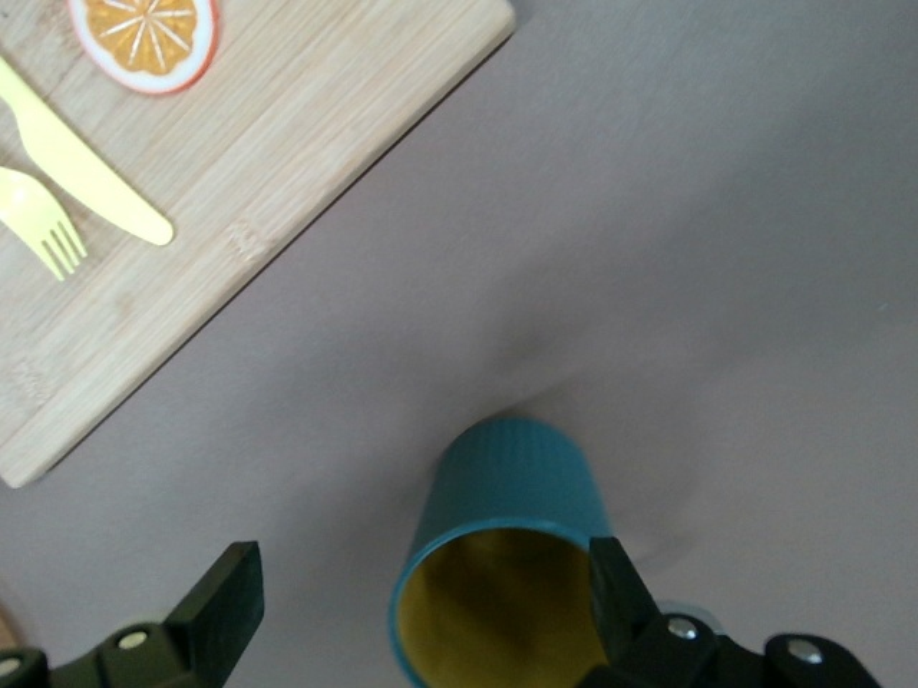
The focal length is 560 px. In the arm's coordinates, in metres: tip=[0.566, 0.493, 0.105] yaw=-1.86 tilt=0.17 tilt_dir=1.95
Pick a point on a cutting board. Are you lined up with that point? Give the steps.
Cutting board: at (313, 85)
Spot straight below the gripper: (435, 518)
Gap right in the image ≈ -0.057 m
Gap up in the image ≈ 0.148 m
Image right, in the arm's axes = (cos(yaw), sin(yaw)) = (cos(-1.86), sin(-1.86)) = (-0.285, -0.958)
Image up, in the arm's axes = (-sin(yaw), cos(yaw)) = (0.958, -0.285)
Move = gap right * image right + gap up * image up = -0.057 * (-0.285, -0.958) + 0.148 * (0.958, -0.285) = (0.158, 0.012) m
Goal = tip + move = (0.566, 0.493) + (0.158, 0.012) = (0.724, 0.505) m
Distance to move = sqrt(0.158^2 + 0.012^2) = 0.158 m
Lined up (within 0.02 m)? 0.158 >= 0.02, so no
